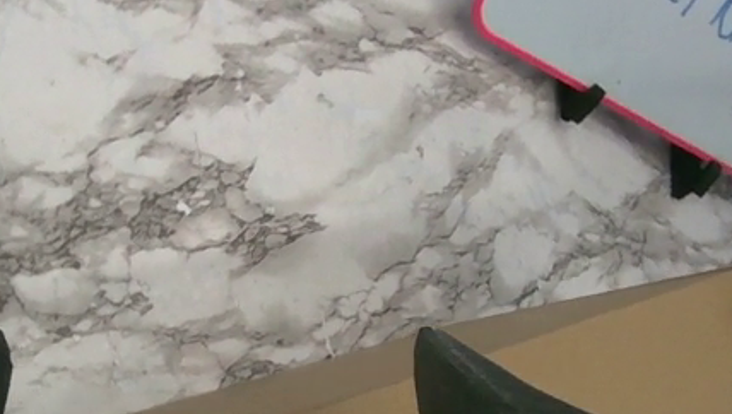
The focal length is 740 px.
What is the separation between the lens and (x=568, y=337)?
0.860 ft

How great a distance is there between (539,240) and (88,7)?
0.353 m

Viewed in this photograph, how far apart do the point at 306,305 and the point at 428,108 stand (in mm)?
181

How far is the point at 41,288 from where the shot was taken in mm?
328

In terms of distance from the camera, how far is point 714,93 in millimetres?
643

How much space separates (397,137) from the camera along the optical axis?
50.3cm

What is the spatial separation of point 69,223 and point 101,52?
0.098m

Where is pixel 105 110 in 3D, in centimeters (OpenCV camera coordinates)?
(-13.6, -5.1, 37.4)

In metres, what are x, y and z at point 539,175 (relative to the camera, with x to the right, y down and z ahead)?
(0.127, -0.023, 0.586)

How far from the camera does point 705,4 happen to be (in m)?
0.601

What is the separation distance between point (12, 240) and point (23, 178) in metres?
0.031

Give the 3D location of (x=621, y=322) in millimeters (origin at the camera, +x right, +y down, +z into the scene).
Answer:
(91, 42, 283)

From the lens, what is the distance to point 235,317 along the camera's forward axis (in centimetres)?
38.9

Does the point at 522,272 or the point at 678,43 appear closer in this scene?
the point at 522,272

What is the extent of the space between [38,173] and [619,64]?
0.444m

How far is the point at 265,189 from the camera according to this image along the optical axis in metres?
0.424

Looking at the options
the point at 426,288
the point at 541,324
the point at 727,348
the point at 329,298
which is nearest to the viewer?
the point at 541,324

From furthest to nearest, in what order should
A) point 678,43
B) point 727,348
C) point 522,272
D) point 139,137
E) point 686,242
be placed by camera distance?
point 686,242
point 678,43
point 522,272
point 139,137
point 727,348

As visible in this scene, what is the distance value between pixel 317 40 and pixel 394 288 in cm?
16.5

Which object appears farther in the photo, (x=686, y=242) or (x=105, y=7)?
(x=686, y=242)

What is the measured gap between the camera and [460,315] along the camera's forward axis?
0.494 meters

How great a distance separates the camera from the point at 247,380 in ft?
1.251
